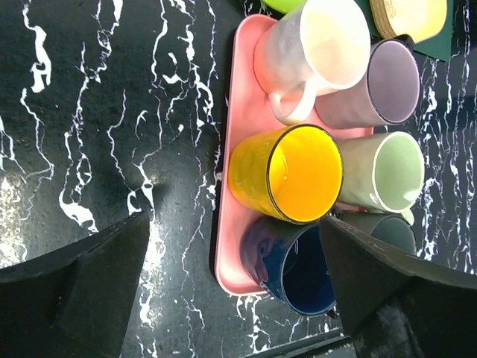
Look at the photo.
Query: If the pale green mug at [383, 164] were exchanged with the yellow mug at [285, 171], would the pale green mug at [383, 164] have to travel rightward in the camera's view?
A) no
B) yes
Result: A
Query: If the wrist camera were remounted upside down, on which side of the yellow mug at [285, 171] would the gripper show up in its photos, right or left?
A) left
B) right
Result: B
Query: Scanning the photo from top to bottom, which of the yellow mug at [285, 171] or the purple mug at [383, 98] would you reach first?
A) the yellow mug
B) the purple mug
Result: B
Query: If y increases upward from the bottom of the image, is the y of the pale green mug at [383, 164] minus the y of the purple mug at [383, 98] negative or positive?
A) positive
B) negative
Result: B
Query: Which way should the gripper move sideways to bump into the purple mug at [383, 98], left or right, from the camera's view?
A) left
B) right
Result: B
